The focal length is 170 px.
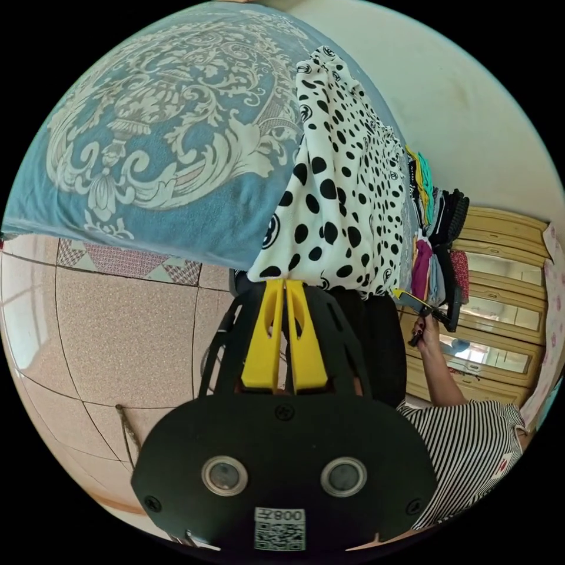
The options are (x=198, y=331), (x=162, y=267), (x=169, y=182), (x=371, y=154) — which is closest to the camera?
(x=169, y=182)

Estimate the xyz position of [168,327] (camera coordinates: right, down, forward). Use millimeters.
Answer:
(-596, 207, 708)

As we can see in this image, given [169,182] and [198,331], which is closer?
[169,182]

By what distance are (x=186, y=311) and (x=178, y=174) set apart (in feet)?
2.623

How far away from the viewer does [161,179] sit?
0.348 ft

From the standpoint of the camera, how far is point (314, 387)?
6.1cm

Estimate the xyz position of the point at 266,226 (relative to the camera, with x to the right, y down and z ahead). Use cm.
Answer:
(-2.1, -7.3, 18.9)

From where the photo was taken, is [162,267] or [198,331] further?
[198,331]

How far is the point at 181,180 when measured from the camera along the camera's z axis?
0.118 metres

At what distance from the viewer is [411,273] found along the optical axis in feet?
2.740

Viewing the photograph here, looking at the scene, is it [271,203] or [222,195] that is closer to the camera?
[222,195]

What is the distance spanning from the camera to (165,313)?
690 millimetres

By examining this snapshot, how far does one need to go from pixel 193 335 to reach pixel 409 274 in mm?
1260

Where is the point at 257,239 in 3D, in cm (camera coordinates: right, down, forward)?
(-3.3, -5.8, 19.7)

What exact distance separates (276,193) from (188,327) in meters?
0.844

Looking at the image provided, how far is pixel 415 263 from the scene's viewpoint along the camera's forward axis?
2.768 feet

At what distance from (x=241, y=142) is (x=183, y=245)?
142 millimetres

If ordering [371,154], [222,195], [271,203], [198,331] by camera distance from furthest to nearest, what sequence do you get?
[198,331] > [371,154] > [271,203] > [222,195]

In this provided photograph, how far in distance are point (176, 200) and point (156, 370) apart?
0.981 meters

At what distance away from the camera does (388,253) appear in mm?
425

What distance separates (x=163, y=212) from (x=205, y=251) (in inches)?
3.16

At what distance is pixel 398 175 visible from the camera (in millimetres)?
507

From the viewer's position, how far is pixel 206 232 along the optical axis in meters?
0.164
